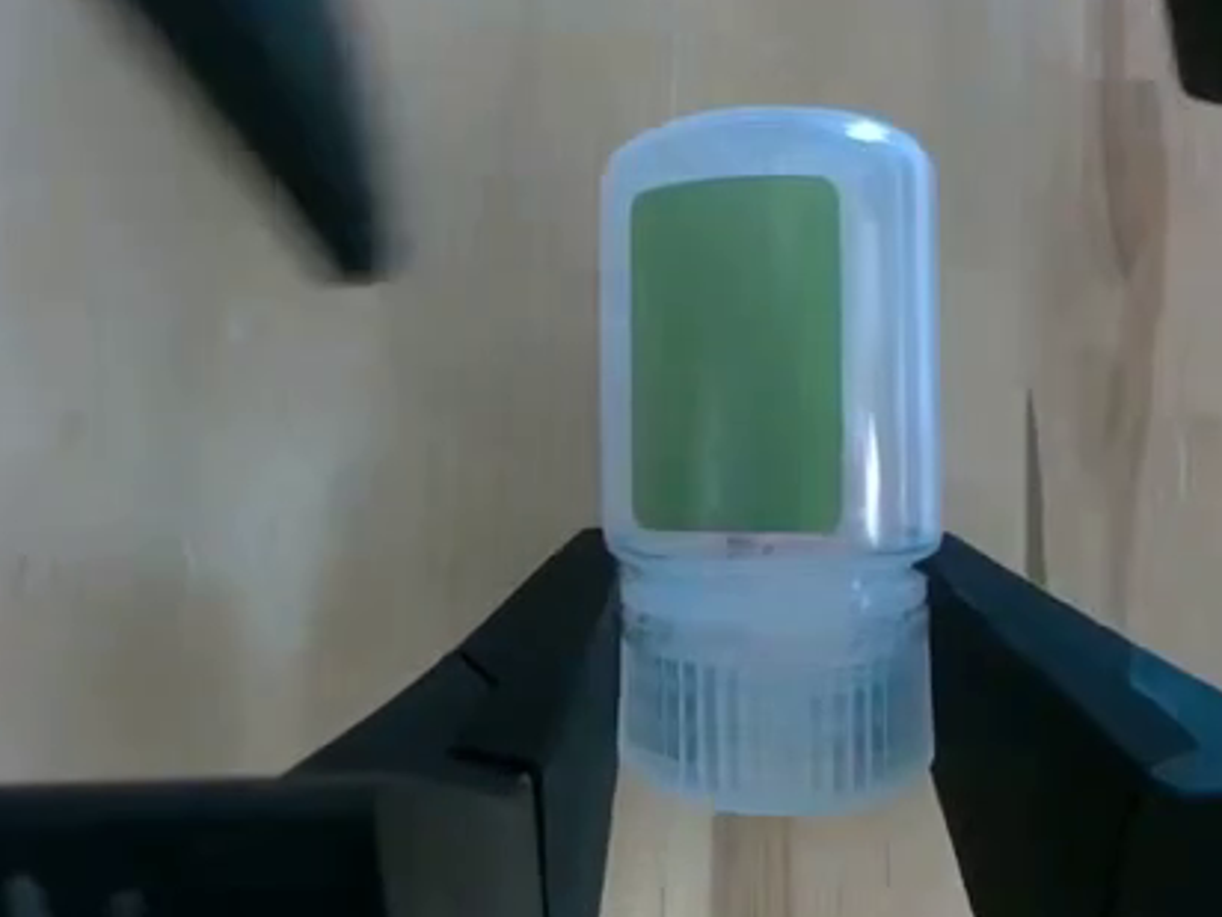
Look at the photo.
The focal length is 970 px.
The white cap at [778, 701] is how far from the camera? 84 mm
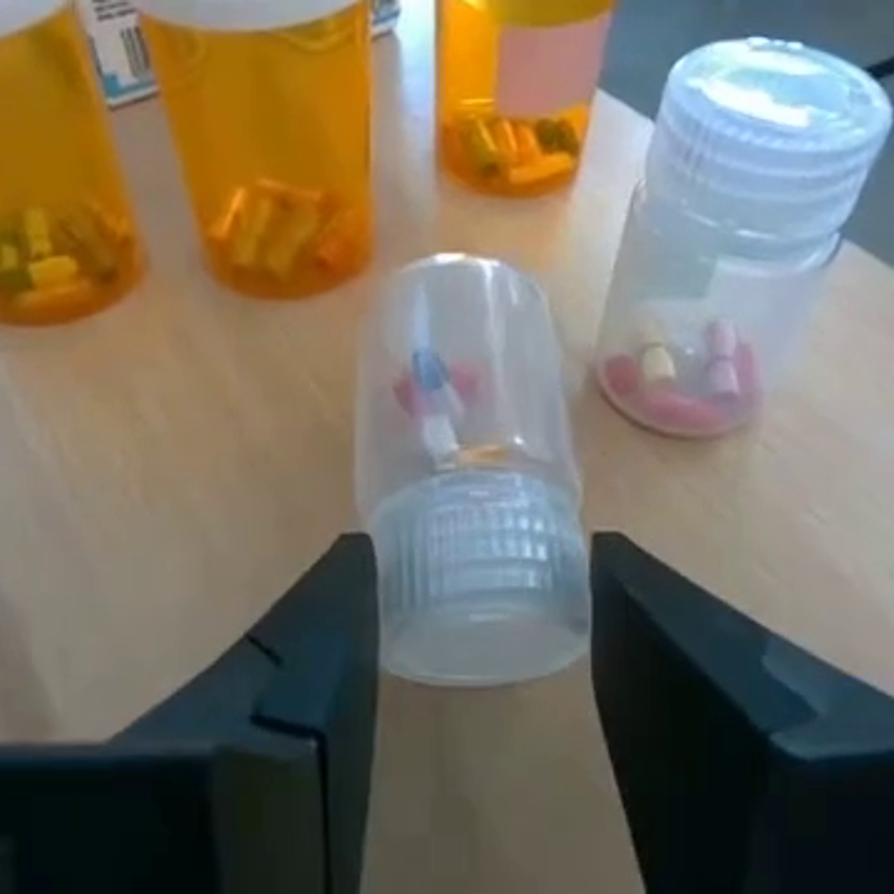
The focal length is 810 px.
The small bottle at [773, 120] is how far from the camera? 109 mm
